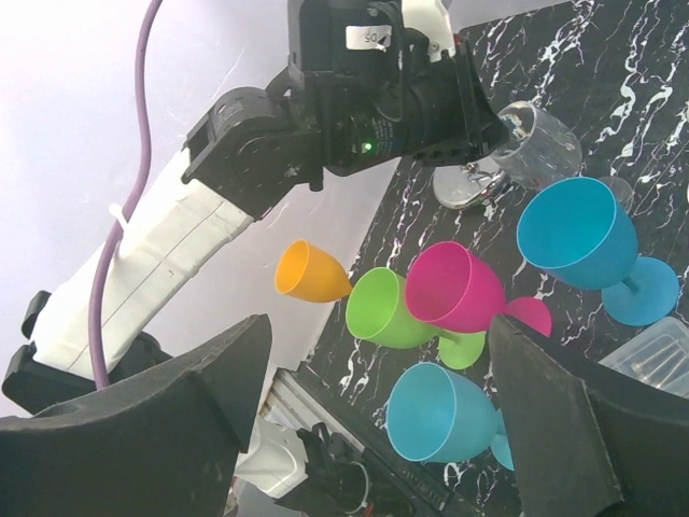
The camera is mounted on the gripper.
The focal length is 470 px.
[request] Would a small rightward step of the gripper, as seen by the wrist camera, shrink its side-to-side gap to the blue goblet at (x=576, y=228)?
[reply] yes
[request] If every pixel's x is replaced by the image width minus x, which side of the blue cup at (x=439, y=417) does the blue goblet land on, left or right?
[reply] left
[request] Which edge of the blue cup, left or right as the camera sees it, should a person grab to hold it at the end farthest from the gripper?
[reply] right
